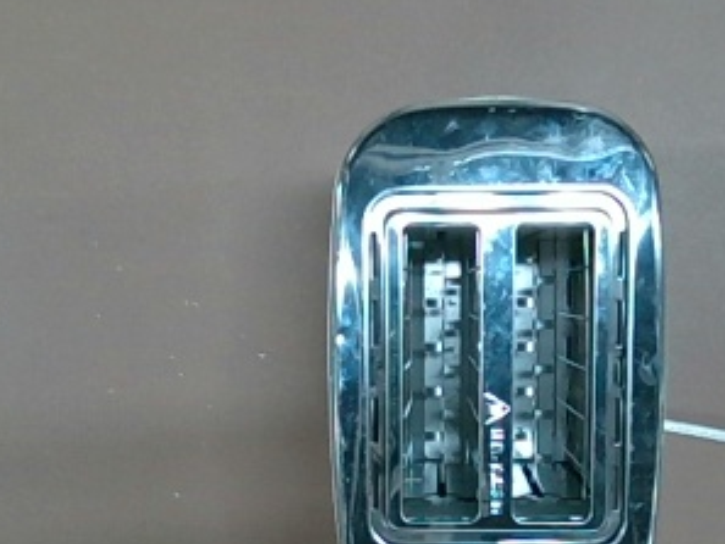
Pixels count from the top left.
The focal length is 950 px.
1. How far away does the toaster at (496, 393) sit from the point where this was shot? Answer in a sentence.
The toaster at (496, 393) has a depth from the camera of 437 millimeters.
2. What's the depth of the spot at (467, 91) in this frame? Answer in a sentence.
The spot at (467, 91) sits 617 millimeters from the camera.
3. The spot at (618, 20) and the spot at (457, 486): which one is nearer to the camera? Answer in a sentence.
When the spot at (618, 20) and the spot at (457, 486) are compared by distance to the camera, the closer is the spot at (457, 486).
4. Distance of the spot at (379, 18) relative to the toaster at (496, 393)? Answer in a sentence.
The segment joining the toaster at (496, 393) and the spot at (379, 18) has a length of 290 millimeters.
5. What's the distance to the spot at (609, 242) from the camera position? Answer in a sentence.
Relative to the camera, the spot at (609, 242) sits at a depth of 434 millimeters.
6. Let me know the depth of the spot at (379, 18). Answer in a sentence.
In camera coordinates, the spot at (379, 18) has a depth of 622 millimeters.
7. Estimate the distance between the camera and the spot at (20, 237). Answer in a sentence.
The spot at (20, 237) lies at roughly 636 millimeters from the camera.
